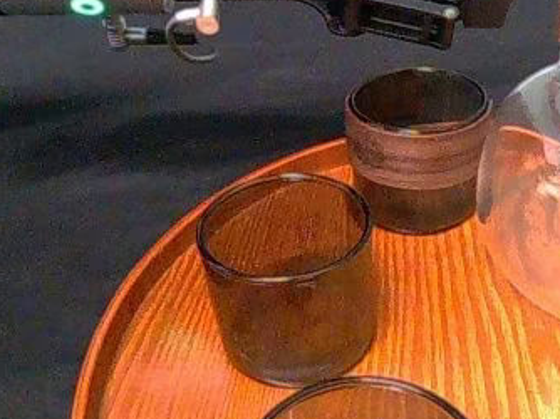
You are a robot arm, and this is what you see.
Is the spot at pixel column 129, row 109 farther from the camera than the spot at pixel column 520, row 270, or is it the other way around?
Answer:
The spot at pixel column 129, row 109.
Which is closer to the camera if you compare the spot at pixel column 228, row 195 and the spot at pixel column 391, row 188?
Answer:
The spot at pixel column 228, row 195.
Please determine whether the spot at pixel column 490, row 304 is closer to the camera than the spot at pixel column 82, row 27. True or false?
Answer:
True.
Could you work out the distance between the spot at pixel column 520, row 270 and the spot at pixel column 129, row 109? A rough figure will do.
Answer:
32 cm.
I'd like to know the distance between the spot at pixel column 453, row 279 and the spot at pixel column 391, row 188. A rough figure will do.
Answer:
5 cm.
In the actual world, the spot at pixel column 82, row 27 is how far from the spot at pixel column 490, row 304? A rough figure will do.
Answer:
50 cm.
